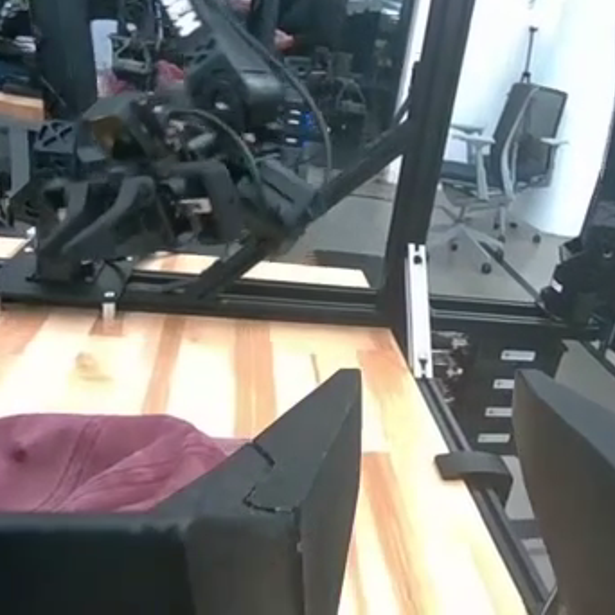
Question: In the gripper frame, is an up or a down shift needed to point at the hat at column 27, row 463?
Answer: down

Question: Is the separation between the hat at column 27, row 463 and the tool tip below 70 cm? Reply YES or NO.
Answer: YES

